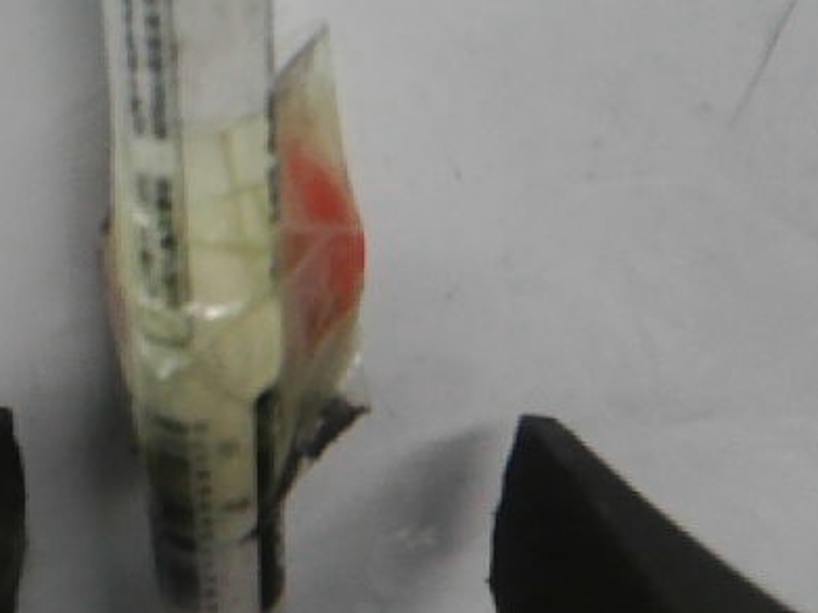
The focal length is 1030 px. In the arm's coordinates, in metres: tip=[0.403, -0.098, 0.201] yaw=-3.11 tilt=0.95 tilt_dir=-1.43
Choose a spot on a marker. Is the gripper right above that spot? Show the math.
Marker: at (189, 216)
Going straight down, the gripper lands at: (261, 485)
Gap right in the image ≈ -0.004 m
Gap up in the image ≈ 0.013 m
Image right, in the arm's axes = (cos(yaw), sin(yaw)) = (cos(-3.11), sin(-3.11)) = (-1.000, -0.032)
Image up, in the arm's axes = (-sin(yaw), cos(yaw)) = (0.032, -1.000)
Move = gap right * image right + gap up * image up = -0.004 * (-1.000, -0.032) + 0.013 * (0.032, -1.000) = (0.004, -0.013) m
Goal = tip + move = (0.403, -0.098) + (0.004, -0.013) = (0.407, -0.111) m
Length of the move = sqrt(0.004^2 + (-0.013)^2) = 0.014 m
Lined up (within 0.02 m)? 0.014 < 0.02, so yes
